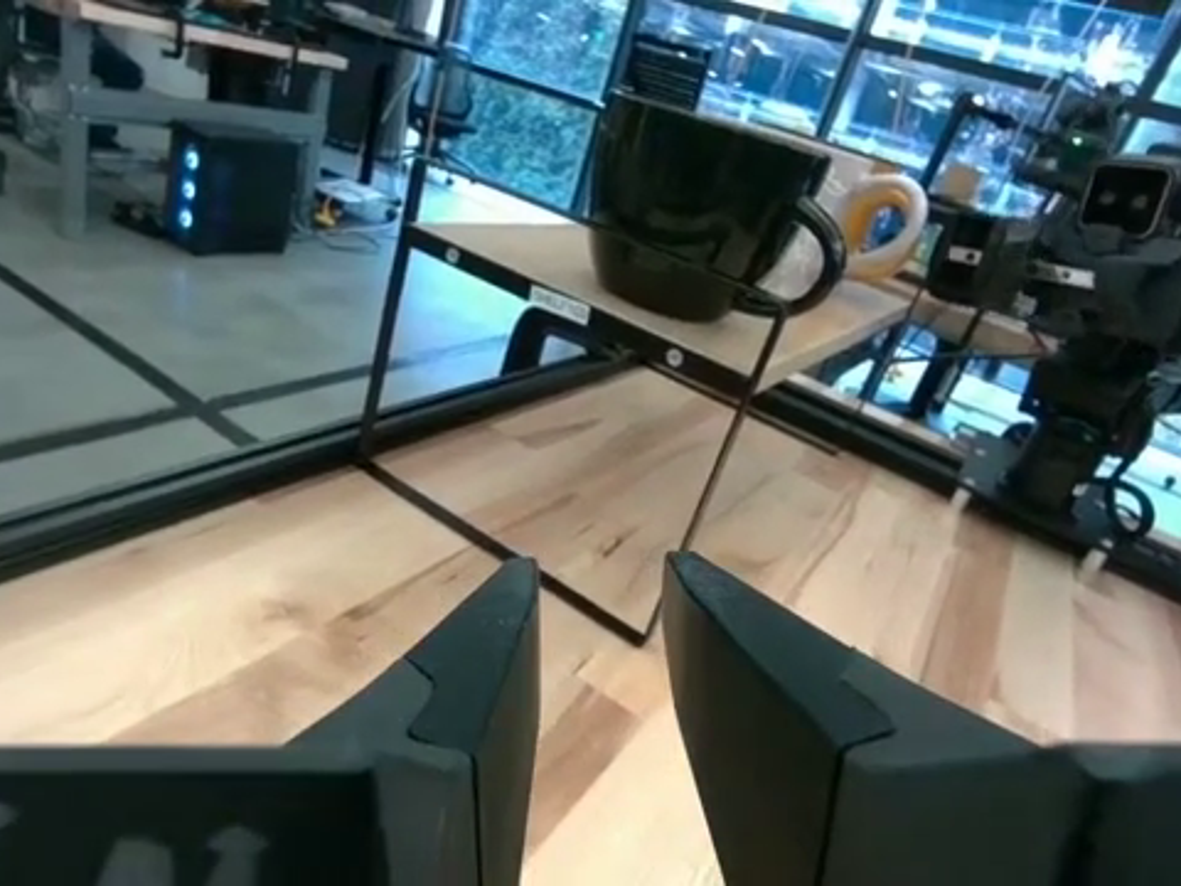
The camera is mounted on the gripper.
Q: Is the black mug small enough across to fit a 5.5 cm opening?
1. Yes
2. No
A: 2
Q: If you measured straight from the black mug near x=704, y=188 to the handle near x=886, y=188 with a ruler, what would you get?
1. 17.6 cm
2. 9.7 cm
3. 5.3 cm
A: 1
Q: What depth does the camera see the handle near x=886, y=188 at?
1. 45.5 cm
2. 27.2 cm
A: 1
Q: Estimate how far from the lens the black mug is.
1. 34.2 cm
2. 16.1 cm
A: 1
